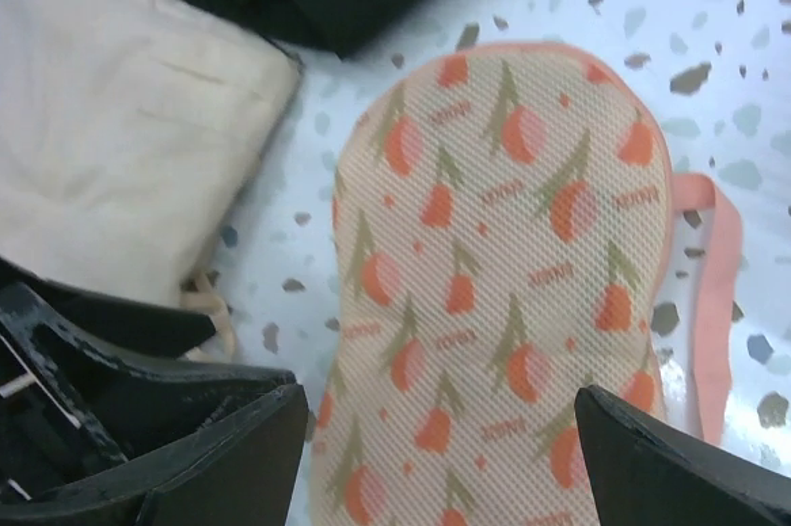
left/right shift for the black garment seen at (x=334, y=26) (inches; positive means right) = -2.4
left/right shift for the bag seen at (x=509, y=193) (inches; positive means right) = 1.3
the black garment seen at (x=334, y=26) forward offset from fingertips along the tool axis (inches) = 9.7
